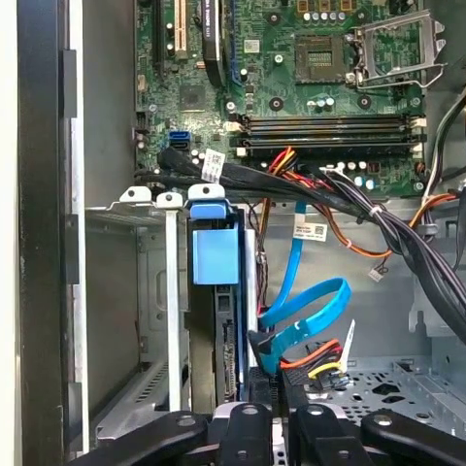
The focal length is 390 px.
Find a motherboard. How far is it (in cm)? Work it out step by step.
Location: (248, 80)
Edges: (136, 98), (422, 98)
Apparent size = 422 - 136 = 286 px
Real size: about 24.4 cm
Depth = focal length * real size / apparent size = 390 * 24.4 / 286 = 33.3 cm
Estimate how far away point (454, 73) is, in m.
0.304
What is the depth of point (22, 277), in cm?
16.8
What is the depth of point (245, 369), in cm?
19.0
